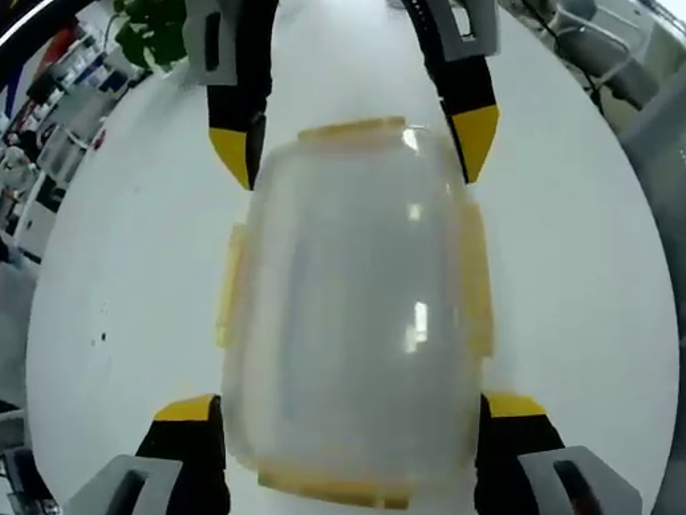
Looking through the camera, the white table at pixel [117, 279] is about 26.9 cm away.
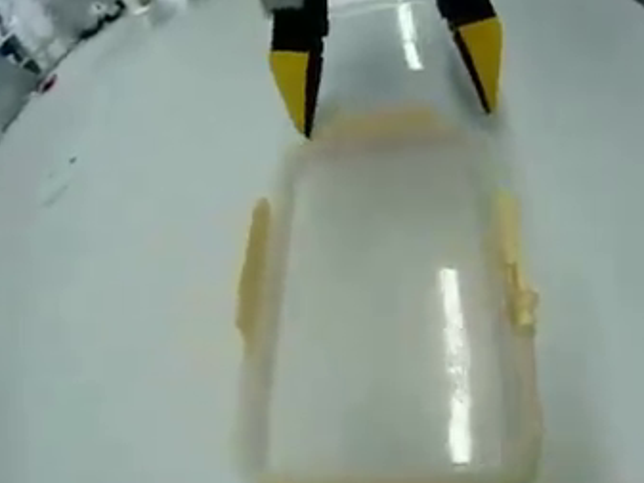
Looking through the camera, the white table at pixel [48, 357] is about 22.1 cm away.
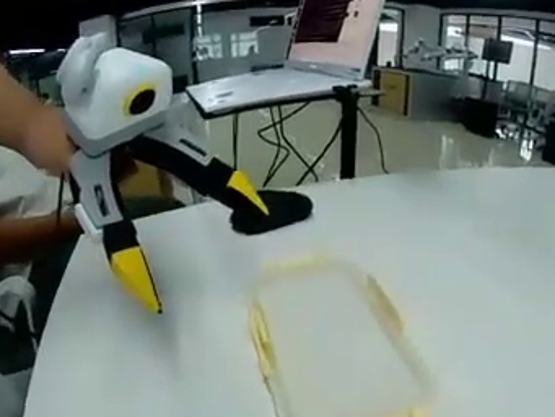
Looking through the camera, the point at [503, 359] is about 20.5 cm away.
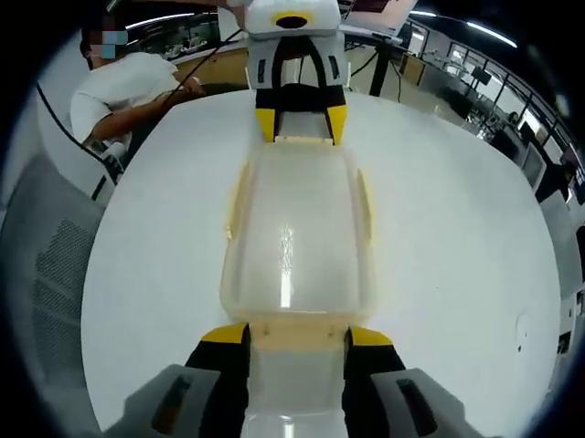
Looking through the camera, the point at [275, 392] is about 10.0 cm away.
